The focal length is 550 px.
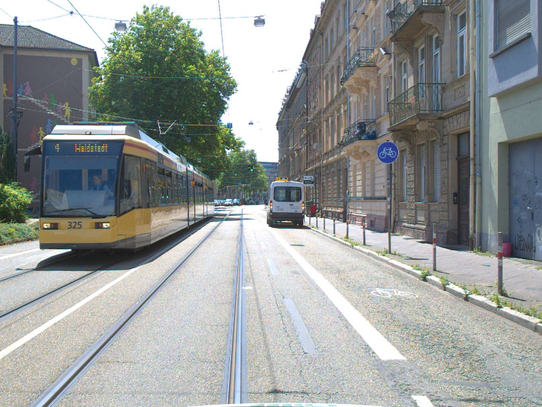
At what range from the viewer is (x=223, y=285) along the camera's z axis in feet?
32.6

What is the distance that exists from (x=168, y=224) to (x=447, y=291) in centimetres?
1070

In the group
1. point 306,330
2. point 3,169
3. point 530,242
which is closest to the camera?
point 306,330

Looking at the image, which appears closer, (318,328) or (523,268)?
(318,328)

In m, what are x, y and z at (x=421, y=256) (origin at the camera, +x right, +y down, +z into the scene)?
(3.98, 1.33, 14.47)

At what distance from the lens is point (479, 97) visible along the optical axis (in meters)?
15.2

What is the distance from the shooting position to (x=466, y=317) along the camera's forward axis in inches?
299

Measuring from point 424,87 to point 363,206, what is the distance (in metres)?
11.0

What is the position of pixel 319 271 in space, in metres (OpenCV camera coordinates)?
(1.06, 1.40, 11.94)

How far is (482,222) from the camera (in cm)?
1525

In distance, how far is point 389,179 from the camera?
25362mm

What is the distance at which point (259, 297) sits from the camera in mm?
8656

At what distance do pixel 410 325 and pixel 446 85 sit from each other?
12.5m

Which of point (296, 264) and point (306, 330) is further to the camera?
point (296, 264)

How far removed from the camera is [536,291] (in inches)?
353

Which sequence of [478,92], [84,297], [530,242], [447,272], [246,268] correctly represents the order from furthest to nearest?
1. [478,92]
2. [530,242]
3. [246,268]
4. [447,272]
5. [84,297]

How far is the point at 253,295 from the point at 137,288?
2.16 metres

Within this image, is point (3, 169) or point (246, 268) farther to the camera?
point (3, 169)

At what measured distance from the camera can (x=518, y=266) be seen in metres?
12.1

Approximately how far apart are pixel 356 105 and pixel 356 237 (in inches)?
469

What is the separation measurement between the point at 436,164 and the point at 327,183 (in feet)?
78.7

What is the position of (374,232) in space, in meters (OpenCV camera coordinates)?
(4.62, 1.23, 24.54)

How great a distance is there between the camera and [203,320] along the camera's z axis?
280 inches
